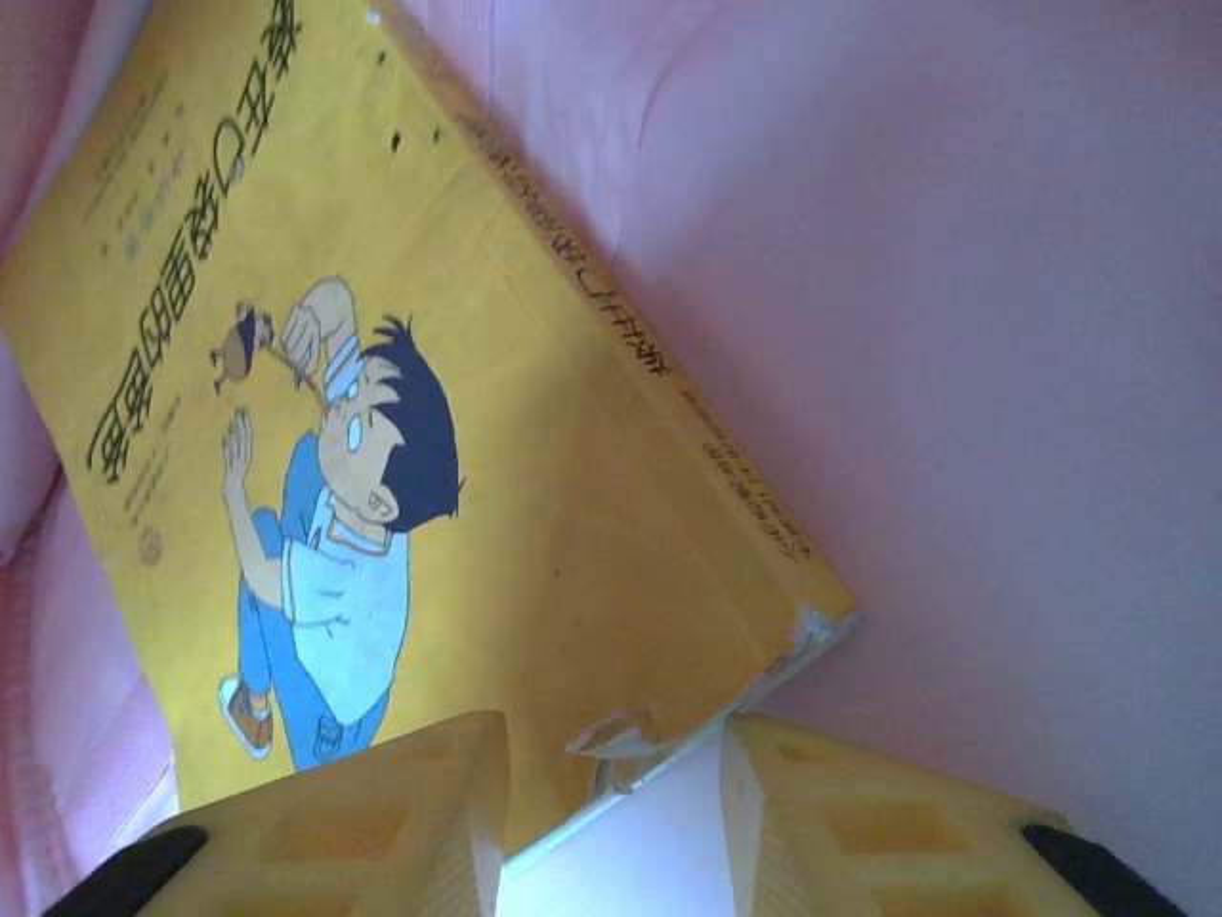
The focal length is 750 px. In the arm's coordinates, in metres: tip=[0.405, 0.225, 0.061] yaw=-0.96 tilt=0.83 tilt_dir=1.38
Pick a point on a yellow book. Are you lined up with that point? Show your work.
Yellow book: at (384, 381)
Where the gripper would land if lowered straight down: (658, 735)
Error right in the picture: about -0.054 m
Error up in the picture: about 0.055 m
Picture right, in the arm's axes = (cos(yaw), sin(yaw)) = (cos(-0.96), sin(-0.96)) = (0.574, -0.819)
Picture up, in the arm's axes = (-sin(yaw), cos(yaw)) = (0.819, 0.574)
Move = error right * picture right + error up * picture up = -0.054 * (0.574, -0.819) + 0.055 * (0.819, 0.574) = (0.014, 0.076) m
New position = tip + move = (0.405, 0.225) + (0.014, 0.076) = (0.419, 0.301) m
Distance to move = sqrt(0.014^2 + 0.076^2) = 0.077 m
Lined up (within 0.02 m)? 0.077 >= 0.02, so no
